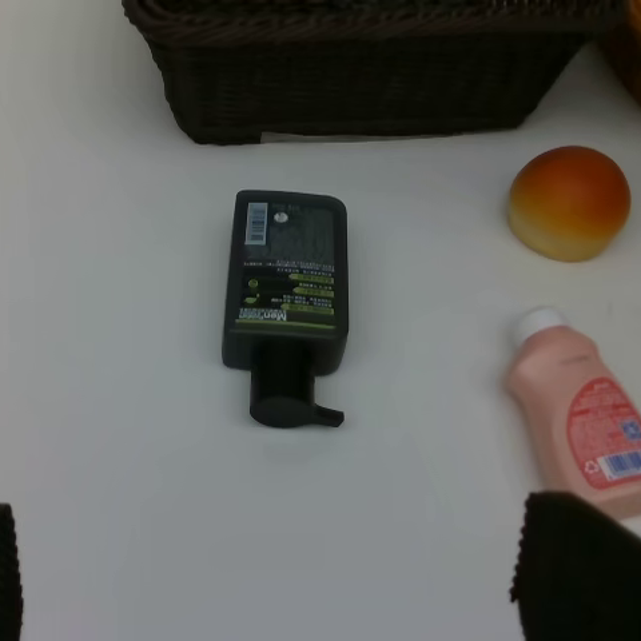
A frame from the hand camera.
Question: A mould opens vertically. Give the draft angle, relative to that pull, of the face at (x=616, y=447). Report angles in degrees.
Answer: 83

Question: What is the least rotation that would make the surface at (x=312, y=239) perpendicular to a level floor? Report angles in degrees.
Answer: 88

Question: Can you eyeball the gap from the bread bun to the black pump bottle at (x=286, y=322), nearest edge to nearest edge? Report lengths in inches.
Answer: 4.2

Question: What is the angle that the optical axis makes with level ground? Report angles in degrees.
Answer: 54

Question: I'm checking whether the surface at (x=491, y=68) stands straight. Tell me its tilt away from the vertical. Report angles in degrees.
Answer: 9

